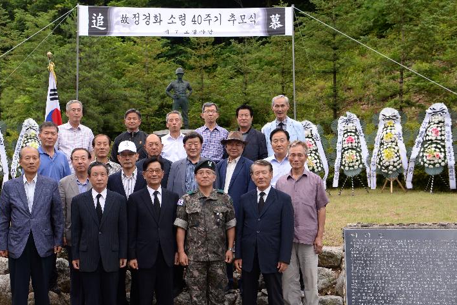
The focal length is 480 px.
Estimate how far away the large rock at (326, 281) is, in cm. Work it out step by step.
Opposite edges: (323, 267), (323, 294)
True size ~ 31.7 cm
Size in pixels = 294 - 267 = 27 px
Depth = focal length * true size / size in pixels = 480 * 31.7 / 27 = 563.6 cm
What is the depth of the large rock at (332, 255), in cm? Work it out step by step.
Opposite edges: (318, 257), (343, 257)
True size ~ 30.1 cm
Size in pixels = 343 - 318 = 25 px
Depth = focal length * true size / size in pixels = 480 * 30.1 / 25 = 577.9 cm
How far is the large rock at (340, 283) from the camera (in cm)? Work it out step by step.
Opposite edges: (342, 269), (340, 296)
True size ~ 29.8 cm
Size in pixels = sqrt((342 - 340)**2 + (296 - 269)**2) = 27 px
Depth = focal length * true size / size in pixels = 480 * 29.8 / 27 = 529.8 cm
